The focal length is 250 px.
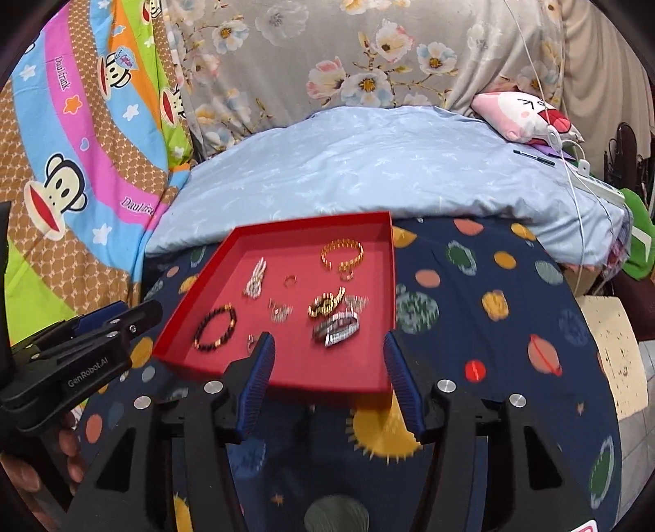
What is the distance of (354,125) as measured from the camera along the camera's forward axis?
2.740 feet

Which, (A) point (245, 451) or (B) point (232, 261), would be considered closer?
(A) point (245, 451)

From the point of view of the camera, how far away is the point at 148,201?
53.2 cm

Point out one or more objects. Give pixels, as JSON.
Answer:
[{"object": "dark bead bracelet", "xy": [215, 327]}, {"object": "white twisted bracelet", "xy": [256, 278]}, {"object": "red tray", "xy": [370, 385]}, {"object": "small gold ring", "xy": [290, 279]}, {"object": "gold chain bracelet", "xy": [342, 254]}, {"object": "pink plush pillow", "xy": [528, 116]}]

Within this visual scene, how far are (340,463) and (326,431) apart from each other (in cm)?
3.1

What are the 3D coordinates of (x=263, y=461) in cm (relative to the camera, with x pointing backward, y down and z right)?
(-16.7, 15.7, -5.6)

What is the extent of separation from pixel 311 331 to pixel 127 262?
0.441 metres

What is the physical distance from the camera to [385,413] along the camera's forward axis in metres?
0.181

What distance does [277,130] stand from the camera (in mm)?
967

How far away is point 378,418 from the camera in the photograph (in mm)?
179

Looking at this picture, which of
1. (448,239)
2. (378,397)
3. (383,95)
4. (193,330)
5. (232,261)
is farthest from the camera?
(383,95)

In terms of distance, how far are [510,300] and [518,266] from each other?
2.67 inches

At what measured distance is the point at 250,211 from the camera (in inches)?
17.19

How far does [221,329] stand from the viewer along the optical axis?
28.5cm

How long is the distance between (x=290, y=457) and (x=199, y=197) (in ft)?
1.965

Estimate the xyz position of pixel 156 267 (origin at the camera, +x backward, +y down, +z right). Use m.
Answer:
(-0.474, -0.019, -0.386)

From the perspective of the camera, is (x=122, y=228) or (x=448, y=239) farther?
(x=122, y=228)

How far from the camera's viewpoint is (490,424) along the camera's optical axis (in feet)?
0.196
